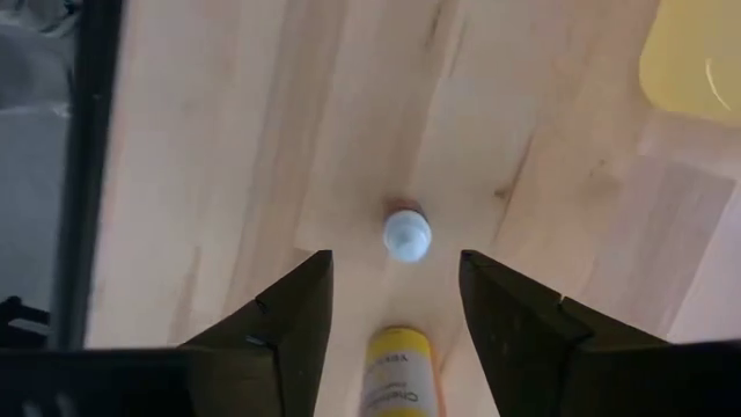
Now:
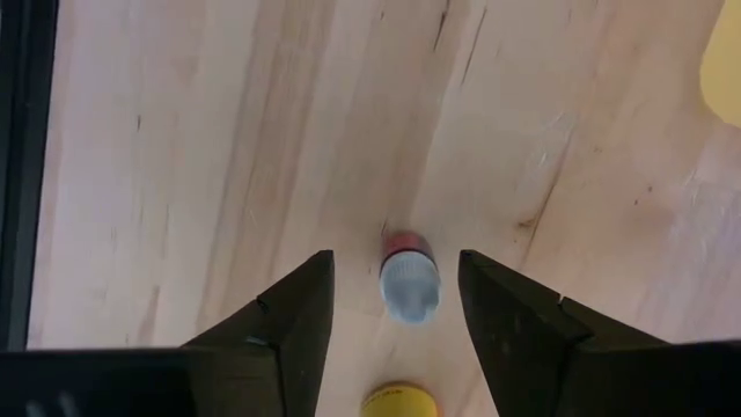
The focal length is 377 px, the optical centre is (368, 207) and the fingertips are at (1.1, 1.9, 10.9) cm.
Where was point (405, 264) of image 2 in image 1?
[404, 220]
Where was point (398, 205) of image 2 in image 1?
[398, 178]
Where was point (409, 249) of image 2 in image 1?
[407, 209]
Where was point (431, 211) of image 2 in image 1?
[426, 181]
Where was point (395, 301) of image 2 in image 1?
[395, 246]
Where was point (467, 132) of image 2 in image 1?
[455, 117]
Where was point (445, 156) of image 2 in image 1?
[437, 137]
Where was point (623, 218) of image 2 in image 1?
[581, 188]
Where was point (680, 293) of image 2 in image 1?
[627, 250]
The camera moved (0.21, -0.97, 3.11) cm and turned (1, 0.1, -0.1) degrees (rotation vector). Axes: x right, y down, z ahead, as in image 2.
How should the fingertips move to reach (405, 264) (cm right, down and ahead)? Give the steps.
Same point in image 1: (404, 220)
Lens distortion: small
With the camera's turn undone = (404, 220) rotated by (-1, -0.1, 0.1) degrees = (403, 227)
Disparity in y = 227 - 264 = -37 px
Pixels from centre = 227 - 207 = 20 px
Depth = (focal length * move down - pixels from centre * move ahead) / disparity = (377 * (-0.97) - 20 * 3.11) / (-37) = (-365.69 - 62.2) / (-37) = -427.89 / (-37) = 11.6 cm
Right of the camera = (x - centre x) * depth / focal length = (405 - 368) * 11.6 / 377 = 1.1 cm
Down from the camera = (y - centre y) * depth / focal length = (264 - 207) * 11.6 / 377 = 1.8 cm
From the fingertips = (right, down, depth) - fingertips = (1.1, 1.8, 11.6) - (1.1, 1.9, 10.9) = (0.0, -0.1, 0.7) cm
If I closed now, would that point be between the fingertips? maybe
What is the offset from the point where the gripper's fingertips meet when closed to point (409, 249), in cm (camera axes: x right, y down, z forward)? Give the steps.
Same point in image 1: (407, 209)
Lens distortion: small
With the camera's turn undone = (407, 209) rotated by (-1, -0.1, 0.1) degrees = (406, 216)
Disparity in y = 216 - 249 = -33 px
Pixels from centre = 216 - 207 = 9 px
Depth = (focal length * move down - pixels from centre * move ahead) / disparity = (377 * (-0.97) - 9 * 3.11) / (-33) = (-365.69 - 27.99) / (-33) = -393.68 / (-33) = 11.9 cm
Right of the camera = (x - centre x) * depth / focal length = (409 - 368) * 11.9 / 377 = 1.3 cm
Down from the camera = (y - centre y) * depth / focal length = (249 - 207) * 11.9 / 377 = 1.3 cm
From the fingertips = (right, down, depth) - fingertips = (1.3, 1.3, 11.9) - (1.1, 1.9, 10.9) = (0.2, -0.6, 1.0) cm
If I closed now, would that point be between the fingertips? maybe
